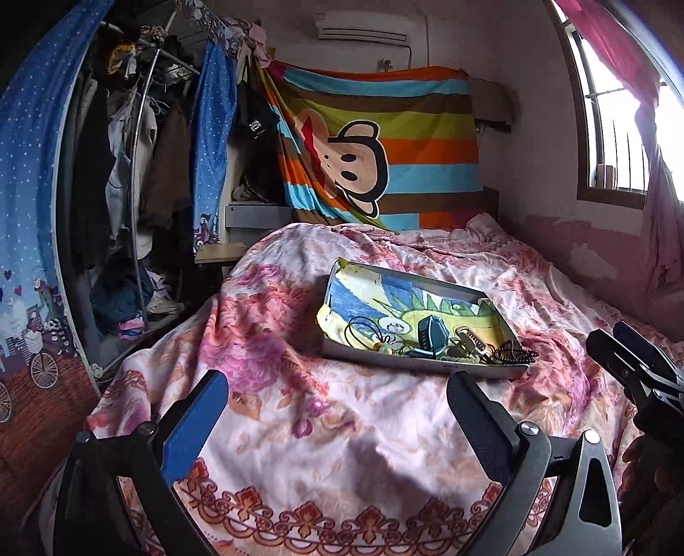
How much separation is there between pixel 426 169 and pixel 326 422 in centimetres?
181.4

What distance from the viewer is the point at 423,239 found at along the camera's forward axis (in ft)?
4.776

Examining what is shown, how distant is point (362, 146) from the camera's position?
1519 millimetres

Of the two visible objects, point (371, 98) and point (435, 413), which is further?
point (371, 98)

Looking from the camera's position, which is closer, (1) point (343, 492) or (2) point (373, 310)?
(1) point (343, 492)

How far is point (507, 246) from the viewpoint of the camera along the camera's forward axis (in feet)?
4.418

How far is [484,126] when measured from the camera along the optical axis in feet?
5.052

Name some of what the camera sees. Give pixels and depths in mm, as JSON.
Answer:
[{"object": "pink floral bedspread", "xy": [325, 449], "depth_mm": 206}, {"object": "dinosaur cloth", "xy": [385, 300], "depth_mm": 503}]

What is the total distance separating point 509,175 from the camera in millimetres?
1601

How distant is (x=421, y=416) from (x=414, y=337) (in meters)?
0.160

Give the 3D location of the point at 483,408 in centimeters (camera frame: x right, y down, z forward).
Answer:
(5.1, 3.8, 7.6)

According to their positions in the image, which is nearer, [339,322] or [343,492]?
[343,492]

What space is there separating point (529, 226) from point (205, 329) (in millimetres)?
1923

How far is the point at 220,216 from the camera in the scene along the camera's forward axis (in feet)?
4.406

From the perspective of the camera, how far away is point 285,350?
32.5 centimetres

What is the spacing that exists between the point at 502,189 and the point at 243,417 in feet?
7.551

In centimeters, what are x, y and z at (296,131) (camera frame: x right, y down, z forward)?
(-25.2, -100.5, 134.5)

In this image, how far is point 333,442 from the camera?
0.697 ft
